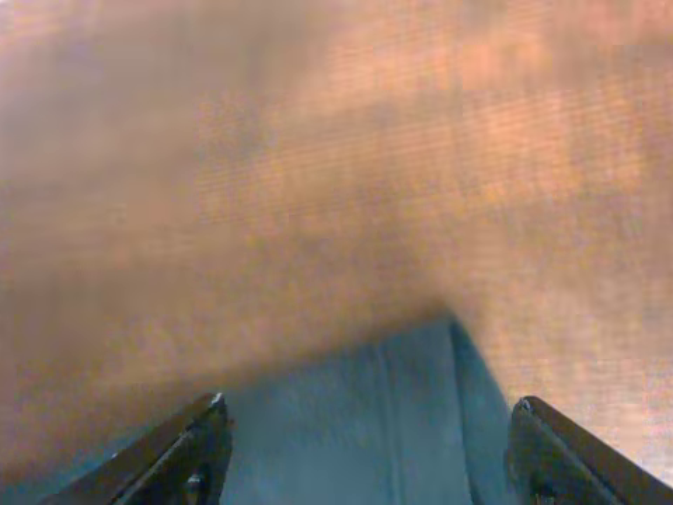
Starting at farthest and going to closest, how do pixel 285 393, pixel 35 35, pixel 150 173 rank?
1. pixel 35 35
2. pixel 150 173
3. pixel 285 393

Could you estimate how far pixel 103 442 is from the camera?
18.1cm

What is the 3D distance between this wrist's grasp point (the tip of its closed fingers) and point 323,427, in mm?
70

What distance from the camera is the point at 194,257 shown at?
18.5 centimetres

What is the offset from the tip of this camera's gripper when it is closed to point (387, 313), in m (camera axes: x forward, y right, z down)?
(0.065, 0.012, -0.013)

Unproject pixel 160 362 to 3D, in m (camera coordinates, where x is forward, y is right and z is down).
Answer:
(0.181, -0.068, 0.043)

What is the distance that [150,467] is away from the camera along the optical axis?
0.214 feet

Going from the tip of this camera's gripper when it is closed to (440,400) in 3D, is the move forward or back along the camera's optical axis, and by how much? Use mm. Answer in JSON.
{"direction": "forward", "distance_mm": 55}

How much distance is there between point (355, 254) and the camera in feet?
0.549

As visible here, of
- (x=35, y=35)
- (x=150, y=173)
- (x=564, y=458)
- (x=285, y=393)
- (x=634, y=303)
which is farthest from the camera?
(x=35, y=35)

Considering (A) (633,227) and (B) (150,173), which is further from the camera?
(B) (150,173)

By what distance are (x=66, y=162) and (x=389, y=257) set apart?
15.4cm

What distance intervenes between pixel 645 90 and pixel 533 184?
51mm

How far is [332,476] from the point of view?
0.508ft

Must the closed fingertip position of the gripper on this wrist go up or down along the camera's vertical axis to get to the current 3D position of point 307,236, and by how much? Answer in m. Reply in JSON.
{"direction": "up", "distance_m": 0.041}

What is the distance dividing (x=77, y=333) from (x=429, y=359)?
0.470ft

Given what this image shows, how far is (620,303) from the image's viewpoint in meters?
0.140

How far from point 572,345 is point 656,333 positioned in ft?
0.084

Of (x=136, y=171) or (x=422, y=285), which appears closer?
(x=422, y=285)

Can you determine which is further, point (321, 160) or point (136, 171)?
point (136, 171)

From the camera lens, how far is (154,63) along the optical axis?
209 mm

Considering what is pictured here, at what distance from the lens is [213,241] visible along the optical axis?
18.4cm

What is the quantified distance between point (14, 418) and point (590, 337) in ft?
0.731

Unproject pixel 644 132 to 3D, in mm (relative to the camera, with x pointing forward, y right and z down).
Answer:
(147, 105, -41)

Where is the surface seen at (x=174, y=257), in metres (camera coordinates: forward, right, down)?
(0.188, -0.065, 0.002)

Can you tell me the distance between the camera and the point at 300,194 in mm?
178

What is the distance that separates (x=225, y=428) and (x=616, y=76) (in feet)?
0.549
